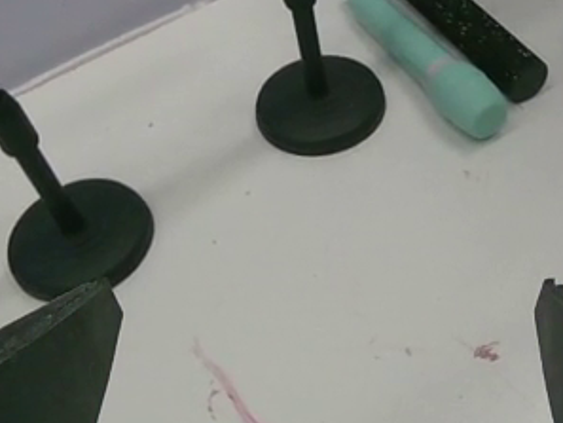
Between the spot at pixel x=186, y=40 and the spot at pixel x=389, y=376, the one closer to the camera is the spot at pixel x=389, y=376.
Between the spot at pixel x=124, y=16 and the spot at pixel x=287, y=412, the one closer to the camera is the spot at pixel x=287, y=412.
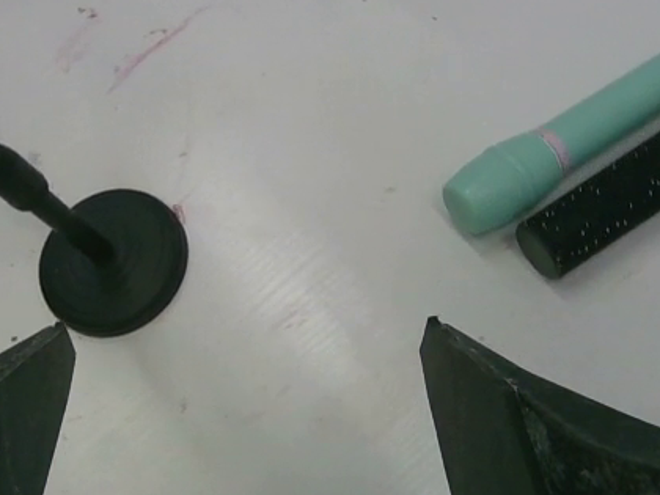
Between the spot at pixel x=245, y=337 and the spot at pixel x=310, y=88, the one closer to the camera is the spot at pixel x=245, y=337.
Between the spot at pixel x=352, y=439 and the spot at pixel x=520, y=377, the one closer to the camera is the spot at pixel x=520, y=377.
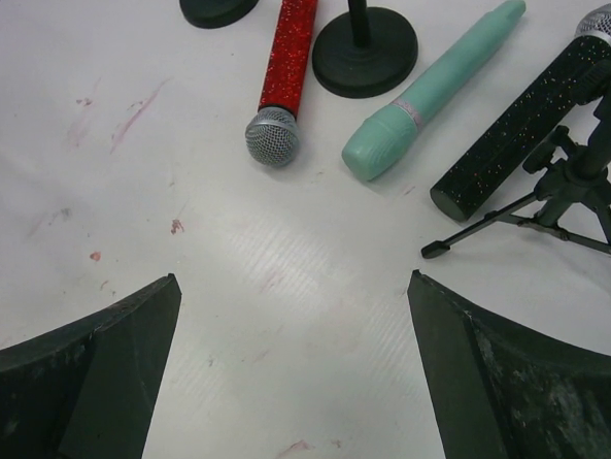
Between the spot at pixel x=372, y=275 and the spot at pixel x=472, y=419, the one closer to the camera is the spot at pixel x=472, y=419.
